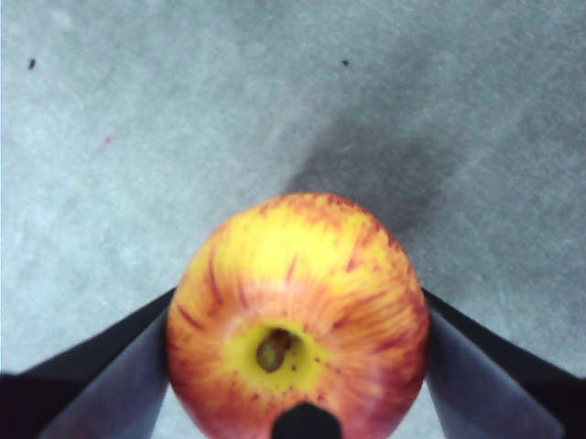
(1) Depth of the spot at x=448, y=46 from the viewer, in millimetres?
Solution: 139
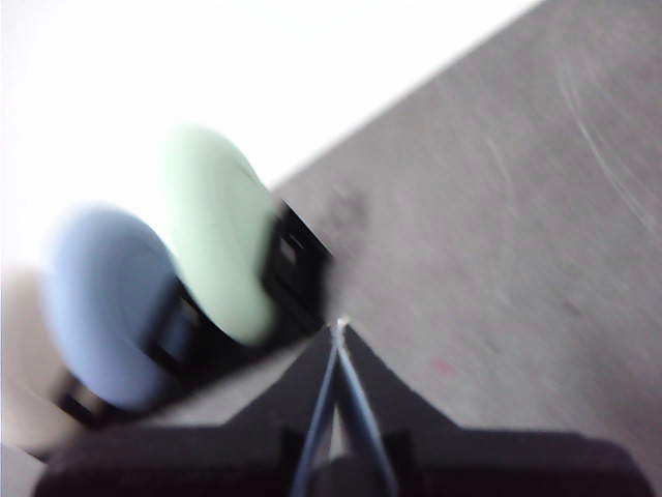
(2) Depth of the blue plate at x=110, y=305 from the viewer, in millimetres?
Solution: 430
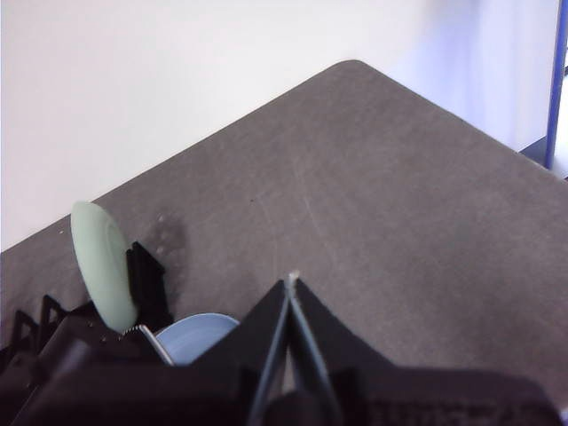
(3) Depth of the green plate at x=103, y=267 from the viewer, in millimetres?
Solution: 481
